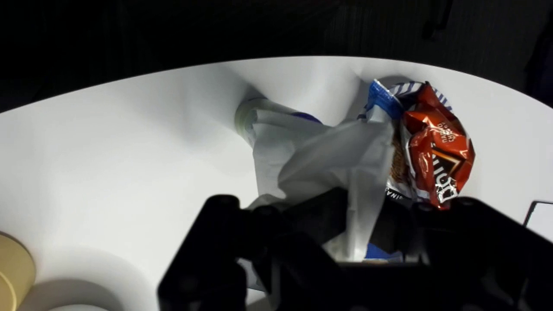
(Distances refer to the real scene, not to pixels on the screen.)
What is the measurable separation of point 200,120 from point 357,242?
24.2 cm

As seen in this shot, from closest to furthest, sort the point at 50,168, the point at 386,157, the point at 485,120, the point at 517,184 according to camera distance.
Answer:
1. the point at 386,157
2. the point at 50,168
3. the point at 485,120
4. the point at 517,184

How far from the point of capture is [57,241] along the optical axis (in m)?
0.33

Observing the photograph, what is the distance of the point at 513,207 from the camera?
1.752 ft

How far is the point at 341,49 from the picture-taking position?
1222 millimetres

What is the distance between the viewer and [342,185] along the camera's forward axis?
148 millimetres

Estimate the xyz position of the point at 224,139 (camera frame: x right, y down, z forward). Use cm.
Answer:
(-6.0, -1.9, 35.4)

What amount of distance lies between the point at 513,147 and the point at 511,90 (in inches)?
3.65

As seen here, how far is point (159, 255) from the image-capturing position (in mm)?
367

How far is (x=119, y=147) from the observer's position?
0.32 metres

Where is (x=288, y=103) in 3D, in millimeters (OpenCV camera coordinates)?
(12, -61, 367)

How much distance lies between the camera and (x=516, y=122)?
48.0 centimetres

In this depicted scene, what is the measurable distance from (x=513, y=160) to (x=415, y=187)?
0.958 feet

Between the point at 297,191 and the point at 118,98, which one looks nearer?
the point at 297,191

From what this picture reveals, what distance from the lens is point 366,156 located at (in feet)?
0.49

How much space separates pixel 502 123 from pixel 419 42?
0.99 meters

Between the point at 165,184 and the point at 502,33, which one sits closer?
the point at 165,184

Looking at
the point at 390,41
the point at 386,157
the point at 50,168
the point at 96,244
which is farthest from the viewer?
the point at 390,41

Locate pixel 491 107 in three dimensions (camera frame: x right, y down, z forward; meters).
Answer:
(0.308, -0.071, 0.458)

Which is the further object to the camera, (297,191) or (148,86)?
(148,86)

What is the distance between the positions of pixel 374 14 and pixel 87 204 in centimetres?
121.7

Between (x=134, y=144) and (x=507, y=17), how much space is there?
1.73 m

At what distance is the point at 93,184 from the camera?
32.4cm
